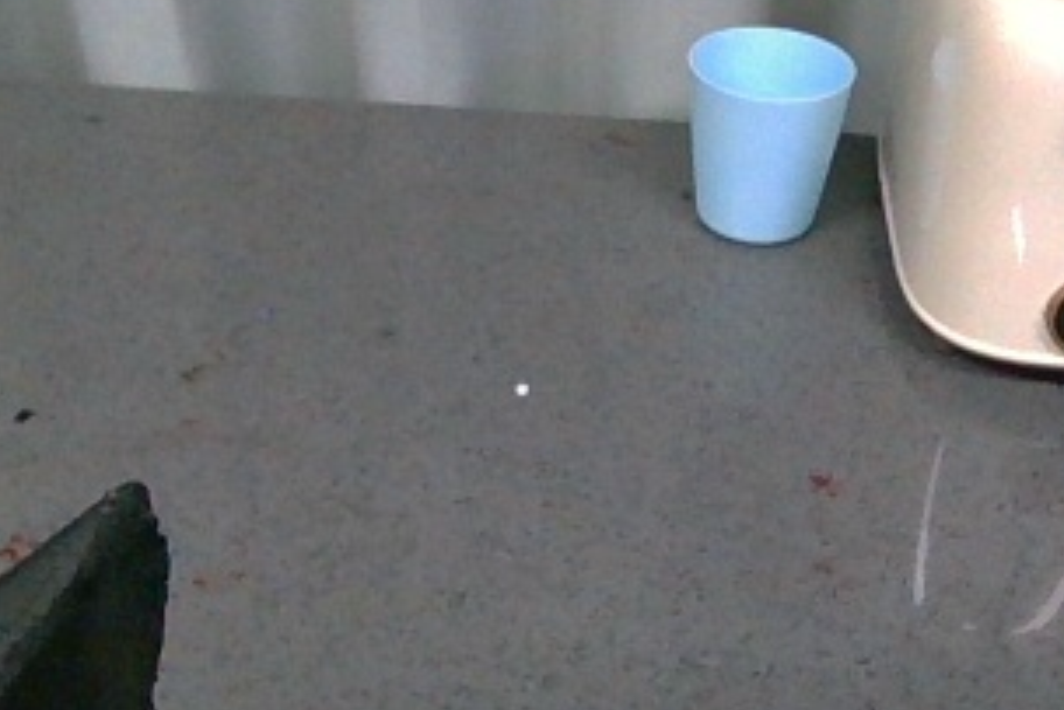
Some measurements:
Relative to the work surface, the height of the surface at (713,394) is 0.0 centimeters.
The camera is 34.5 centimeters above the work surface.
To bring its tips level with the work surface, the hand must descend 27.4 centimeters.
